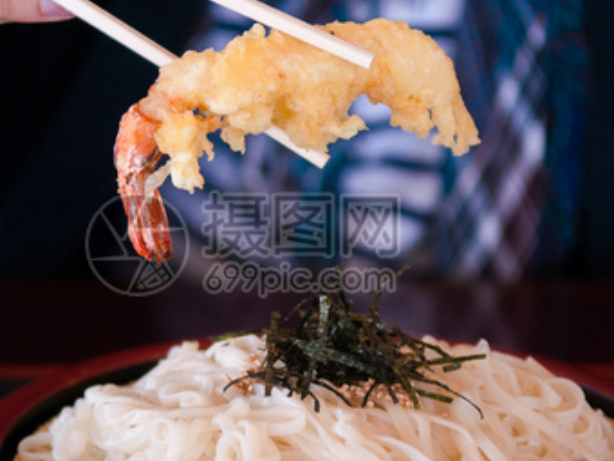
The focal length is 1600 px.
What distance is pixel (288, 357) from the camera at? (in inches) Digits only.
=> 23.6
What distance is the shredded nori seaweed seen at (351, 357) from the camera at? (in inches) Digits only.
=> 23.1
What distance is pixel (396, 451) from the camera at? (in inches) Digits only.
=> 22.1
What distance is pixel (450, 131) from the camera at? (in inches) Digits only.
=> 22.6
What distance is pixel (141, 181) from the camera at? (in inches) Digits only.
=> 22.2
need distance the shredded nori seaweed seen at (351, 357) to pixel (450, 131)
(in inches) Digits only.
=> 3.5
